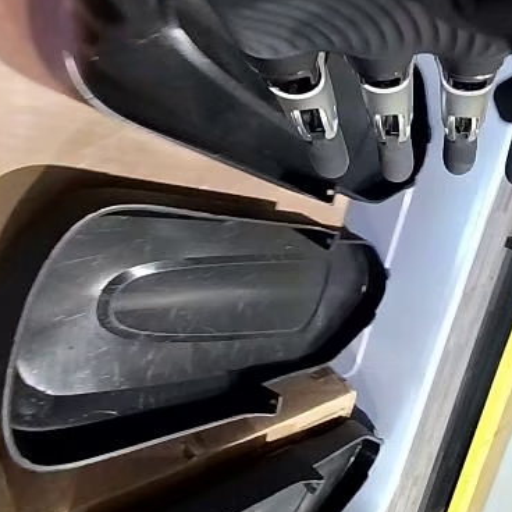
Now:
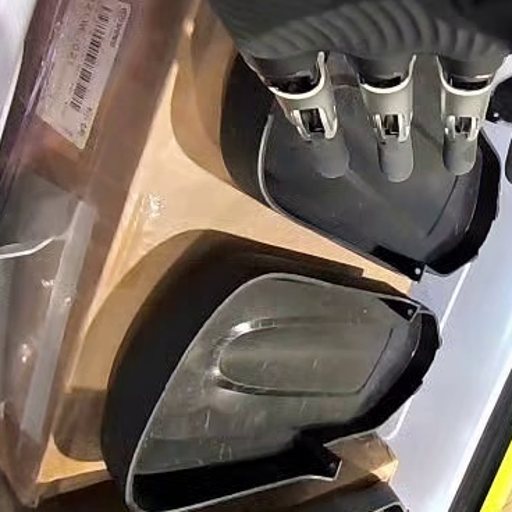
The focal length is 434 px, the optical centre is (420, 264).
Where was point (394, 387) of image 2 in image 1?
[346, 322]
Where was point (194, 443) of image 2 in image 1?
[104, 395]
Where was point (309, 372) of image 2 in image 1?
[235, 314]
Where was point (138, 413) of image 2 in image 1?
[0, 367]
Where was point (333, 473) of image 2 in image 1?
[273, 409]
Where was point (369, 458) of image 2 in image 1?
[321, 392]
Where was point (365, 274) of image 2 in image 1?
[279, 207]
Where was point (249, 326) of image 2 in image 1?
[139, 270]
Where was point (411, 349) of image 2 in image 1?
[360, 284]
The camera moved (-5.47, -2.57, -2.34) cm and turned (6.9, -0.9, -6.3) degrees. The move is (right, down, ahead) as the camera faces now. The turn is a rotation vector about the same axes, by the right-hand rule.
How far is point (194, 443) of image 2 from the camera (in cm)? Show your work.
Same point in image 1: (104, 395)
Lens distortion: small
Corrected for the turn = (104, 395) rotated by (-6.9, 0.9, 6.3) degrees = (86, 415)
Disparity in x = 86 - 194 = -108 px
Pixels from centre = 86 - 420 = -334 px
Depth = (focal length × move right - pixels from centre × move ahead) / disparity = (434 × (-5.47) - (-334) × (-2.34)) / (-108) = (-2373.98 - 781.56) / (-108) = -3155.54 / (-108) = 29.2 cm
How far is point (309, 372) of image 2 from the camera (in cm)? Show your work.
Same point in image 1: (235, 314)
Lens distortion: small
Corrected for the turn = (235, 314) rotated by (-6.9, 0.9, 6.3) degrees = (232, 347)
Disparity in x = 232 - 309 = -77 px
Pixels from centre = 232 - 420 = -188 px
Depth = (focal length × move right - pixels from centre × move ahead) / disparity = (434 × (-5.47) - (-188) × (-2.34)) / (-77) = (-2373.98 - 439.92) / (-77) = -2813.9 / (-77) = 36.5 cm
